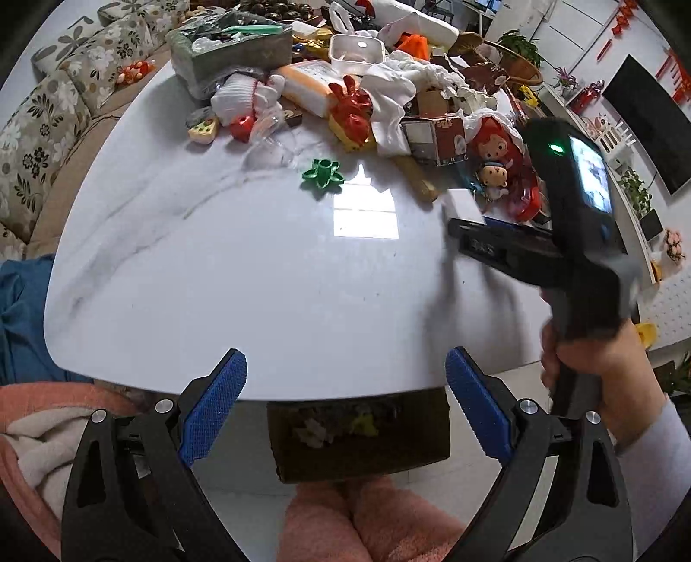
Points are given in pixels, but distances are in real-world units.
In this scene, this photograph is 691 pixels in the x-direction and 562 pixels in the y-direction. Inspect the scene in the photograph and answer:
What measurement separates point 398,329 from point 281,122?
0.799 ft

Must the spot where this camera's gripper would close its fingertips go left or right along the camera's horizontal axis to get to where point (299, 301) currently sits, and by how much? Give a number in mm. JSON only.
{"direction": "left", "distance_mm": 38}

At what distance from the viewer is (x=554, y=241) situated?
0.375ft

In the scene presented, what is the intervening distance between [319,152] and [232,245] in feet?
0.452

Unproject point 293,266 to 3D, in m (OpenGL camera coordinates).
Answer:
(-0.045, 0.012, -0.217)

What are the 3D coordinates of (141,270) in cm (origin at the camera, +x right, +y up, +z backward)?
(-19.4, 1.0, -19.4)

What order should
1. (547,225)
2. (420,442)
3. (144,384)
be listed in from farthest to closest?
(420,442) → (547,225) → (144,384)

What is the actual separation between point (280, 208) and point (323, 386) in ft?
0.524

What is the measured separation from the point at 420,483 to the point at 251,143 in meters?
1.128

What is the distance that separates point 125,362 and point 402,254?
0.273m

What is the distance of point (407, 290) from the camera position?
225mm

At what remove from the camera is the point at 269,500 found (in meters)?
0.678

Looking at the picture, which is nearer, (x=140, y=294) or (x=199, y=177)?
(x=140, y=294)

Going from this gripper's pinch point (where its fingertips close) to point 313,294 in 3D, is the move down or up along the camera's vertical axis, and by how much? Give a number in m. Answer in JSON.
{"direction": "up", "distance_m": 0.024}

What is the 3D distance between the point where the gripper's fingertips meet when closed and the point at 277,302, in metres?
0.095

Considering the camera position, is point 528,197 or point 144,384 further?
point 528,197

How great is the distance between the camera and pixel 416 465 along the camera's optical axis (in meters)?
0.474

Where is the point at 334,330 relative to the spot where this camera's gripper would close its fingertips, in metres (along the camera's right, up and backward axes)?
(-0.010, -0.004, -0.075)

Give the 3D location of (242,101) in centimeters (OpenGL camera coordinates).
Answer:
(-12.1, 20.6, -23.7)

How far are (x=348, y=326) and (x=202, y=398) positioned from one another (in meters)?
0.141

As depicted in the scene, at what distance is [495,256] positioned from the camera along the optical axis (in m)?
0.143

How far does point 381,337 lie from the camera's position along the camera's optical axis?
20.9cm

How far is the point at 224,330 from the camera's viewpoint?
0.192 meters

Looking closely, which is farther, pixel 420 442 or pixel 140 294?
pixel 420 442

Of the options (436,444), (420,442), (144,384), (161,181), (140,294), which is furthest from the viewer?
(420,442)

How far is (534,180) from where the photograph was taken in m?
0.256

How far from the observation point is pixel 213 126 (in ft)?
0.786
